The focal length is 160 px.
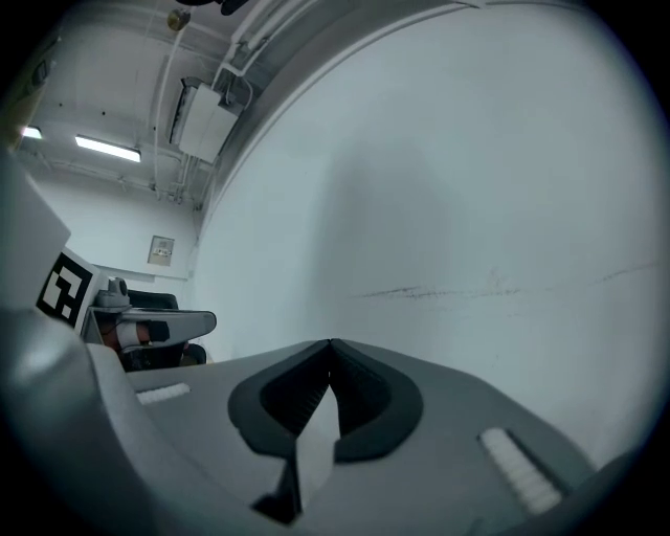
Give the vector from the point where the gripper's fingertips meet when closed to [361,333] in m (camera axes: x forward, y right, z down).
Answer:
(0.101, 0.044, 0.041)

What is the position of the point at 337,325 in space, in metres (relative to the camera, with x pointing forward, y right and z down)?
(0.235, 0.004, 0.092)

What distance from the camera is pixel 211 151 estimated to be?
1425 millimetres

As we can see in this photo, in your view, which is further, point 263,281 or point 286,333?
point 263,281

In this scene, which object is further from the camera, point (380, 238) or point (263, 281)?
point (263, 281)

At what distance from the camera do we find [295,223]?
0.346 m

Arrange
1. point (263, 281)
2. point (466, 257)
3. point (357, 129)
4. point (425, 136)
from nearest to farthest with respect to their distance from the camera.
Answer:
point (466, 257), point (425, 136), point (357, 129), point (263, 281)

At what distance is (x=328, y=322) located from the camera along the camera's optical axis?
24.8 cm

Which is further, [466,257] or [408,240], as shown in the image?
[408,240]

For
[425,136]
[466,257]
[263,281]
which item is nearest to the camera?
[466,257]

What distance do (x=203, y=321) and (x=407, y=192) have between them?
0.955 ft

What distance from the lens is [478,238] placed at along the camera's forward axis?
12.9 centimetres

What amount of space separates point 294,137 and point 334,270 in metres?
0.512

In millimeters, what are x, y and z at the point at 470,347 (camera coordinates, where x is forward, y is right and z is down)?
(121, 137, 83)

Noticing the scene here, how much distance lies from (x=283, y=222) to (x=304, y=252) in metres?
0.132

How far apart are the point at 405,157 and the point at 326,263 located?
0.207 metres

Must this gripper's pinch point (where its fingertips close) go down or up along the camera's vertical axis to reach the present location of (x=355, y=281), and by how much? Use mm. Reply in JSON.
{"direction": "up", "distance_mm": 30}

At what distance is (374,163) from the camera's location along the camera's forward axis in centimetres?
22.8

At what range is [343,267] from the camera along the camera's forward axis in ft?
0.793

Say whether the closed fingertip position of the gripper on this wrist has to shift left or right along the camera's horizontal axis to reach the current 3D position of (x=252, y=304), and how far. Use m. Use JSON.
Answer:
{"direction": "left", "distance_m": 0.245}

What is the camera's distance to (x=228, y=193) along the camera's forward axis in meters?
1.090

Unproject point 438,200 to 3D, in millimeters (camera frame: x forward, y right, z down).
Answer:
(161, 123, -77)

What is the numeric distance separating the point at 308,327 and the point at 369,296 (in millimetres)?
137

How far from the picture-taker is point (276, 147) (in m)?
0.550

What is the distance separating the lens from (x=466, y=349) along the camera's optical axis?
0.123 meters

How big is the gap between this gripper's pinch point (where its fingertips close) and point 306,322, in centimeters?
18.9

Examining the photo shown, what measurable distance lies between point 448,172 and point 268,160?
0.685 meters
